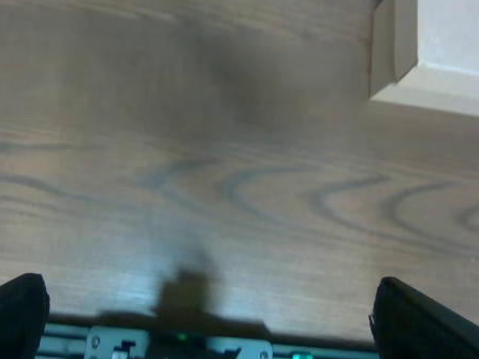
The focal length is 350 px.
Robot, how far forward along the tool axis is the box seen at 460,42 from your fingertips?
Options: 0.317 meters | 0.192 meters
0.317 meters
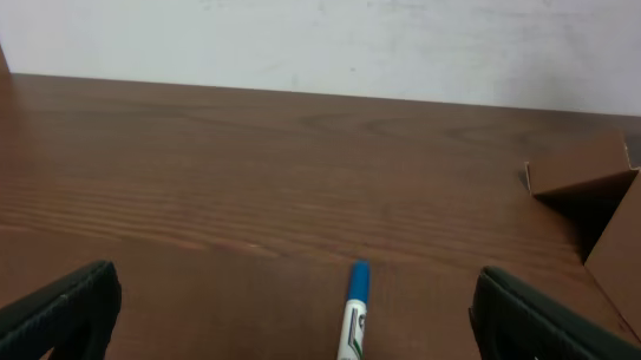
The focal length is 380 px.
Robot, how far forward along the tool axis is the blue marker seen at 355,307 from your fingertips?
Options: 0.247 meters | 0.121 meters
0.121 meters
